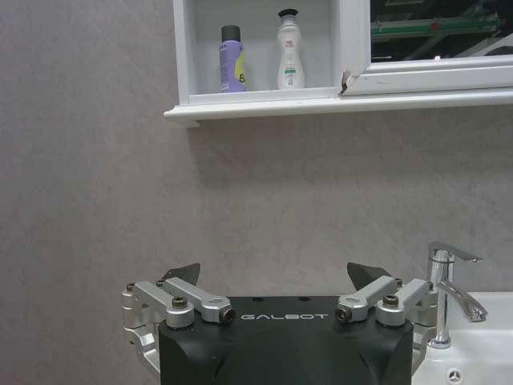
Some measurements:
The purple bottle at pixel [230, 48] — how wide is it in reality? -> 4.0 centimeters
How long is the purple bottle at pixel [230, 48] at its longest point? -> 11.7 centimeters
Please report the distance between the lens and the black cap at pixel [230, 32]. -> 55.4 centimeters
